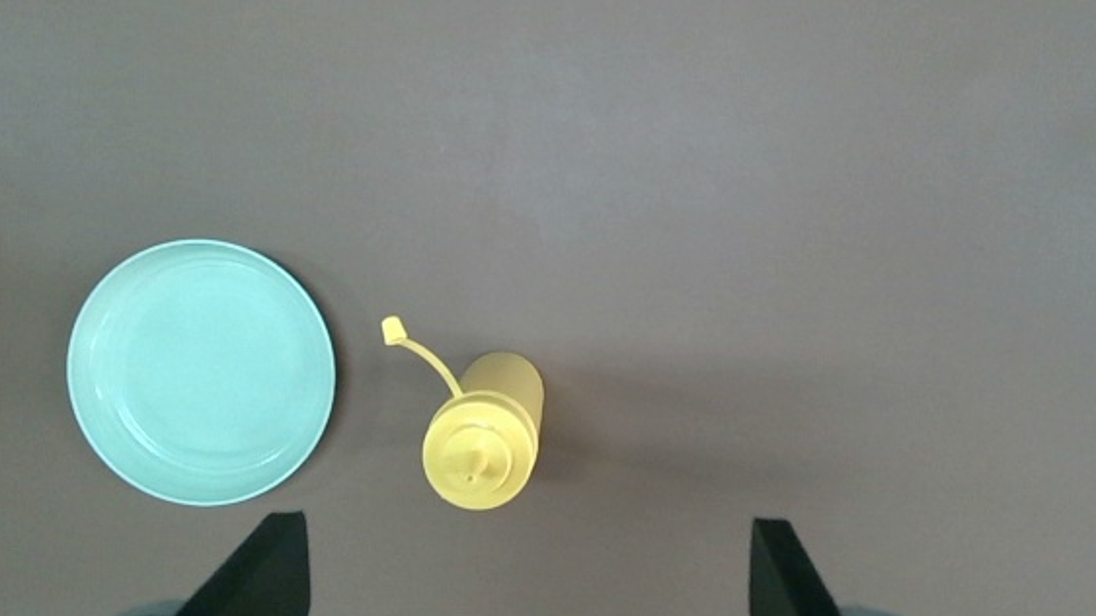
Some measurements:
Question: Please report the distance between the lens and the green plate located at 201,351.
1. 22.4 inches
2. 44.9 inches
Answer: 1

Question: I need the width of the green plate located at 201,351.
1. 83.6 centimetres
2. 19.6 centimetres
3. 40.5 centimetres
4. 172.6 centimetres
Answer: 2

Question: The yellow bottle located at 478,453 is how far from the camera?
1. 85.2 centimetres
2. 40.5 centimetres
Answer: 2

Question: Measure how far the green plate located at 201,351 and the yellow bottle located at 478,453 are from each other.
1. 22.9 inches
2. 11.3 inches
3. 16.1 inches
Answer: 2

